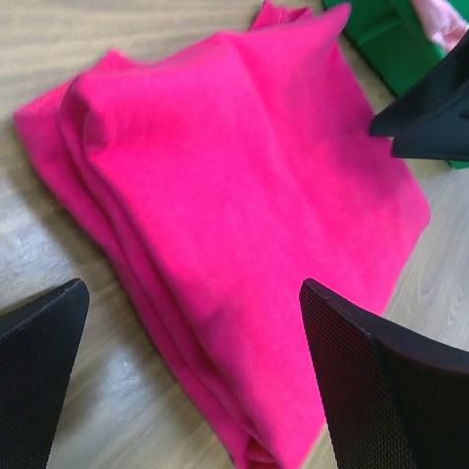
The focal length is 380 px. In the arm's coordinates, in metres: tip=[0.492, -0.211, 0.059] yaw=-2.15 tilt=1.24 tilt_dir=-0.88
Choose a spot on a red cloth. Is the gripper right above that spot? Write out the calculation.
Red cloth: pixel (221, 166)
Spot straight below the gripper: (188, 287)
Offset right in the image ≈ 0.018 m
Offset up in the image ≈ 0.057 m
Image right, in the arm's axes = (cos(yaw), sin(yaw)) = (cos(-2.15), sin(-2.15)) = (-0.547, -0.837)
Image up, in the arm's axes = (-sin(yaw), cos(yaw)) = (0.837, -0.547)
Move = offset right × image right + offset up × image up = 0.018 × (-0.547, -0.837) + 0.057 × (0.837, -0.547) = (0.038, -0.046) m
Goal = tip + move = (0.492, -0.211) + (0.038, -0.046) = (0.530, -0.257) m
Distance to move = √(0.038² + (-0.046)²) = 0.060 m
Lined up (within 0.02 m)? 0.060 ≥ 0.02, so no
